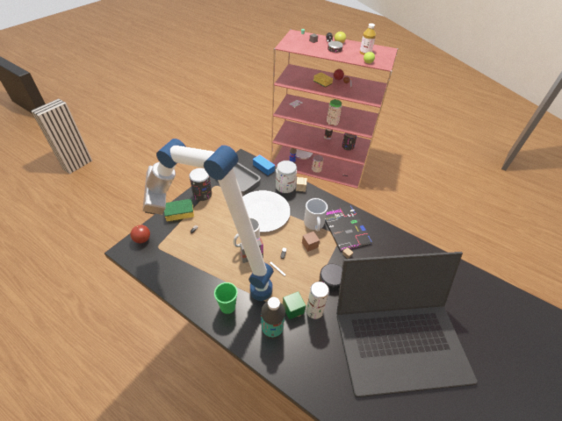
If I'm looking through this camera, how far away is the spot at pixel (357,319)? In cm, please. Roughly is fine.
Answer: about 106 centimeters
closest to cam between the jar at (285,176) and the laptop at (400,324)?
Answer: the laptop
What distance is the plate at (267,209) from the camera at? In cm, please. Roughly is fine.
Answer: about 136 centimeters
